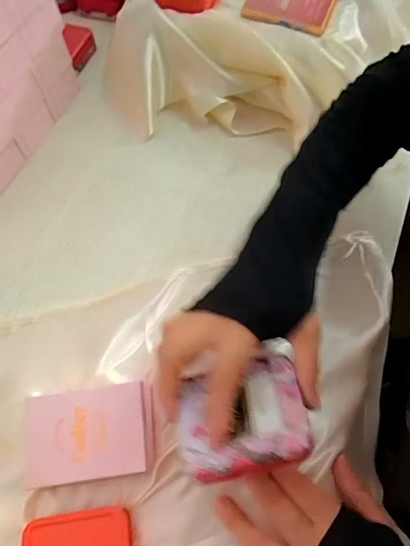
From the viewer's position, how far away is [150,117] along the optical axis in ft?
1.714

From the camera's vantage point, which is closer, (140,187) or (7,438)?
(7,438)

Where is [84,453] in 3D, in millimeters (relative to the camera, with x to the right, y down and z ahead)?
(-87, 131, 280)

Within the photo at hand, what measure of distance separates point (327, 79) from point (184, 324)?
1.052ft

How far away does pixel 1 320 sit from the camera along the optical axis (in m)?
0.398

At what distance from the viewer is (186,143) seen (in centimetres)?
50.9

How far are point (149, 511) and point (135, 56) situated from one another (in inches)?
18.68

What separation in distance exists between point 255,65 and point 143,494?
45.6cm

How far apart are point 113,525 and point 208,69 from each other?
0.466 meters

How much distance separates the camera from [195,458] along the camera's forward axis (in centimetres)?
24.0

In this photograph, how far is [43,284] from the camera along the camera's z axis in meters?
0.424

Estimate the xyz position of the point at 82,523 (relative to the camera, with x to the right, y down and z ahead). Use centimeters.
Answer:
(-8.5, 17.3, 26.2)

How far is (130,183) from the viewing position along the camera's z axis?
0.486 metres

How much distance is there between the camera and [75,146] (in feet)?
1.704

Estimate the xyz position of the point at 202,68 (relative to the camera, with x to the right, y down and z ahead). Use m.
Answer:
(0.000, -0.227, 0.491)

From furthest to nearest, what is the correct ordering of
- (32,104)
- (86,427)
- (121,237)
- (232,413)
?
(32,104), (121,237), (86,427), (232,413)

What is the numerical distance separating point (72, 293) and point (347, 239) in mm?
287

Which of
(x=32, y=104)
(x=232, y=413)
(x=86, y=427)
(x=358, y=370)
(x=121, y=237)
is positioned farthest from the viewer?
(x=32, y=104)

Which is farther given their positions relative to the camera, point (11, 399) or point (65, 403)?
point (11, 399)

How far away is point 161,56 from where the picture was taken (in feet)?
1.608

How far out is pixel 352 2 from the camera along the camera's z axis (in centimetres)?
49.6

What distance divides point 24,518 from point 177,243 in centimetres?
27.8

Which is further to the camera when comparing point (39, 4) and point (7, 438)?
point (39, 4)
